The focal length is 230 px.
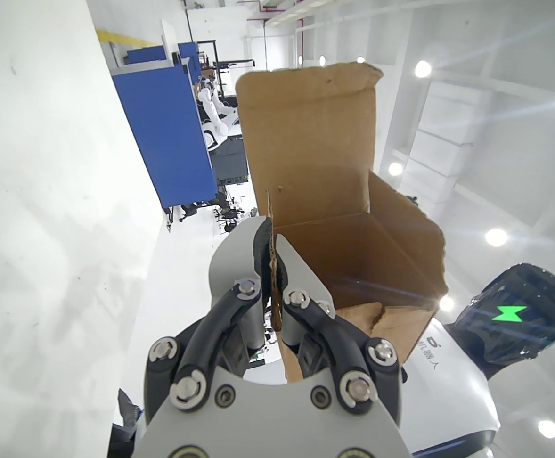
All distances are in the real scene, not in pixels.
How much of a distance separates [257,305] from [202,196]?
1219 millimetres

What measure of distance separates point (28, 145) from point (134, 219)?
23.7cm

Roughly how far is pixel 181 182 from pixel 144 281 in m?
0.82

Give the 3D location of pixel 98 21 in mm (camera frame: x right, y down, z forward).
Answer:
(-1544, -1798, 1788)

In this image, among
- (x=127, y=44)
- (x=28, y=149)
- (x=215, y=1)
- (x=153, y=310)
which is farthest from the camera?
(x=215, y=1)

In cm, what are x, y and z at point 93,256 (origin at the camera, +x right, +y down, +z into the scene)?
(-25.6, 3.7, 29.8)

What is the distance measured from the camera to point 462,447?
0.968ft

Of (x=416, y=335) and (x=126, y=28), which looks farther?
(x=126, y=28)

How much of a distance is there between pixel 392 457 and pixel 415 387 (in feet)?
1.26

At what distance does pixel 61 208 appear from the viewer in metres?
0.25

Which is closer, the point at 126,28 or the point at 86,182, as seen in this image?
the point at 86,182

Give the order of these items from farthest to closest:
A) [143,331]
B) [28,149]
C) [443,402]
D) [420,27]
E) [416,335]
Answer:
1. [420,27]
2. [143,331]
3. [443,402]
4. [28,149]
5. [416,335]

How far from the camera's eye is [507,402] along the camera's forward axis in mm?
3106

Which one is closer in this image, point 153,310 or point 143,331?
point 143,331

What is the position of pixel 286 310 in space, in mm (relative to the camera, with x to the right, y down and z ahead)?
(3, 31, 84)

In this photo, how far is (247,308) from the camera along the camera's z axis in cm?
8.2

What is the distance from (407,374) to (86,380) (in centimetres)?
44.2

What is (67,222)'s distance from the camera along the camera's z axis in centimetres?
25.9

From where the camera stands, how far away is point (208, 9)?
543.2 cm

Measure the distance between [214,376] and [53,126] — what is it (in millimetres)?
371

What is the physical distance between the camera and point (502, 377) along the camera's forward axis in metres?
3.17

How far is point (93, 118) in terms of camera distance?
0.36 meters

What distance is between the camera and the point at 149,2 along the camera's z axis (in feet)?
11.08
